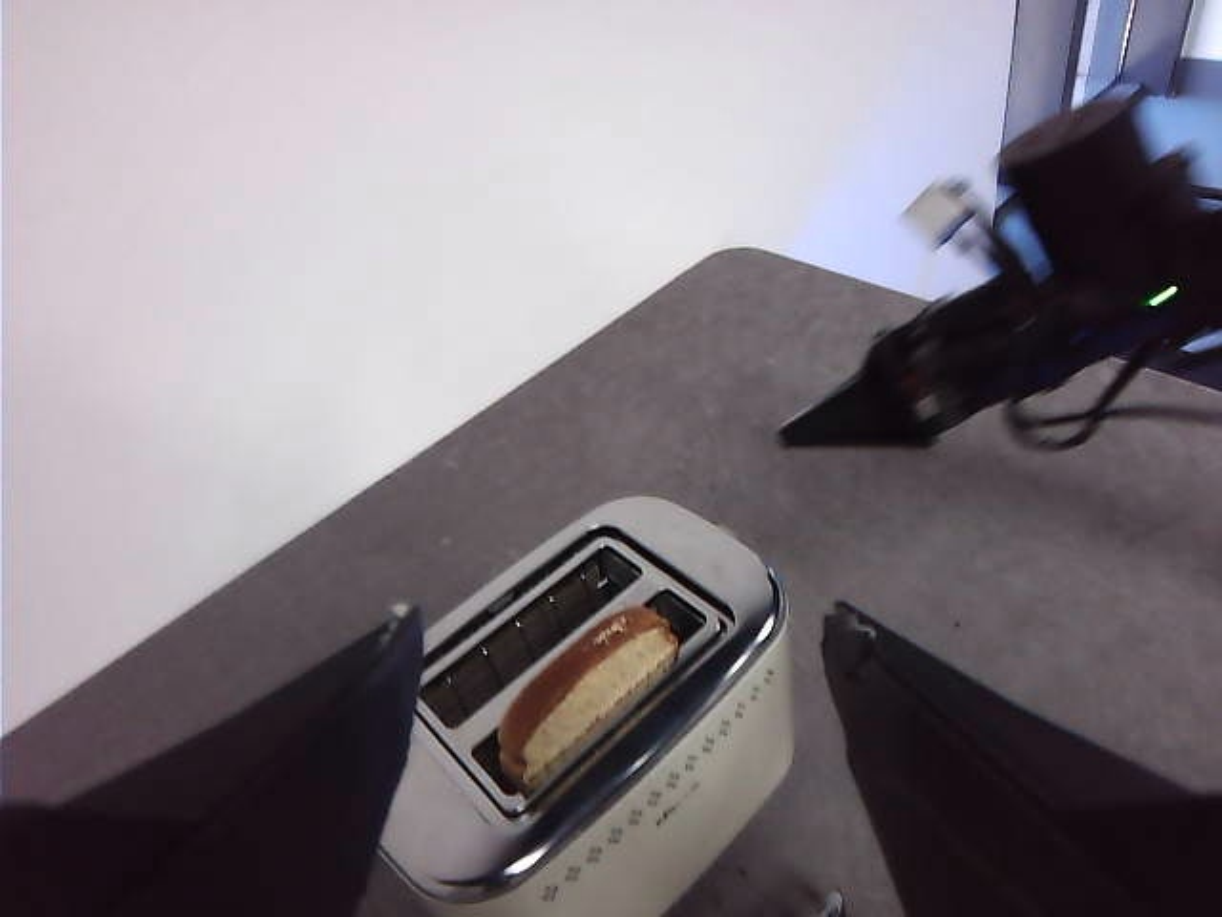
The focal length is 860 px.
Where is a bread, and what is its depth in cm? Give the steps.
Position in the image: (617, 660)
Edge pixels: (500, 763), (663, 619)
Size in the image = √((663 − 500)² + (763 − 619)²) = 217 px
Real size ≈ 10.4 cm
Depth = focal length × real size / size in the image = 860 × 10.4 / 217 = 41.2 cm
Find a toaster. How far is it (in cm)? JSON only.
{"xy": [621, 830], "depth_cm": 43.2}
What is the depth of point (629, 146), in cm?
94.2
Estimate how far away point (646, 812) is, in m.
0.441
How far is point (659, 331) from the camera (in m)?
1.018
